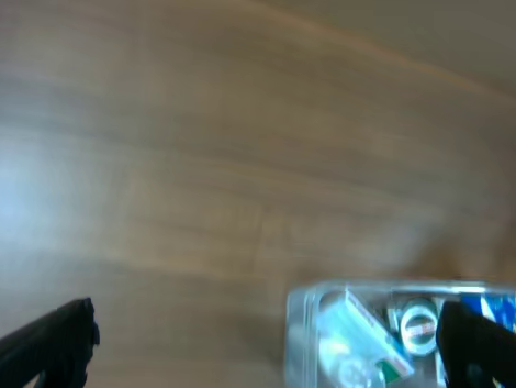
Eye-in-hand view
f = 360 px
**Question:** Is the tool tip left of the container near (327, 359)? (Y/N)
**Answer:** Y

**Question:** How far in front of the end effector tip, along its axis, is the container near (327, 359)?
**Answer:** 21.8 cm

**Question:** Do the fingers need to come up or go down in the wrist cam's view to aim at the container near (327, 359)?
**Answer:** down

